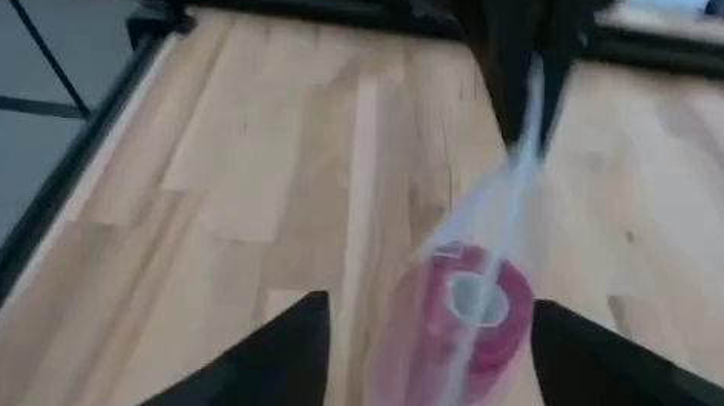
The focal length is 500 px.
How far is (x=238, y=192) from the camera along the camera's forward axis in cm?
35.3

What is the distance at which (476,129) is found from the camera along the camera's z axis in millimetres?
437

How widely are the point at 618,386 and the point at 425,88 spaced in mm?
427

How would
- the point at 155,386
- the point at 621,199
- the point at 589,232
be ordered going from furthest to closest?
the point at 621,199 → the point at 589,232 → the point at 155,386

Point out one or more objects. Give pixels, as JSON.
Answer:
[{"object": "pink ring", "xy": [465, 308]}]

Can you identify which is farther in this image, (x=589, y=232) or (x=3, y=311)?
(x=589, y=232)

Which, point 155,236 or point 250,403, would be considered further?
point 155,236

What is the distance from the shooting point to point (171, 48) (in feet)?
1.539

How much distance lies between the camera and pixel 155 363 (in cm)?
25.9

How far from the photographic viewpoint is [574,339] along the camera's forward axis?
8.3cm

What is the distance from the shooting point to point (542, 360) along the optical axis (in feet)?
0.312

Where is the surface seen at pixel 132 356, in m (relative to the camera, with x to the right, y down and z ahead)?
(-0.119, 0.080, 0.261)

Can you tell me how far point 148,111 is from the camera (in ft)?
1.321

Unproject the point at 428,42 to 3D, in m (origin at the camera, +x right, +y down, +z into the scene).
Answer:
(0.072, -0.171, 0.536)

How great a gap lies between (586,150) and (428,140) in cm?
14.5

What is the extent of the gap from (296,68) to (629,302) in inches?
13.41

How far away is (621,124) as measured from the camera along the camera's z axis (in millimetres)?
472

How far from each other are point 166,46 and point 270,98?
12.0cm
